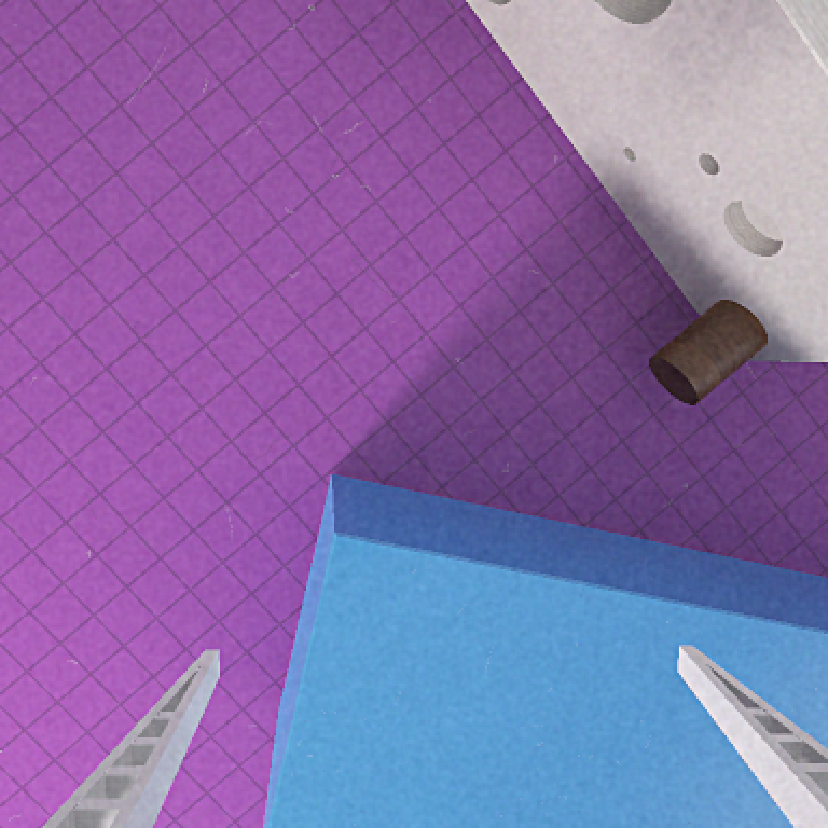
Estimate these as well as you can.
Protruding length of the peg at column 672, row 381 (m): 0.03
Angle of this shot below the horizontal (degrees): 81
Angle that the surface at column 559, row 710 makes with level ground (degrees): 0
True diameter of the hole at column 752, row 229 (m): 0.02
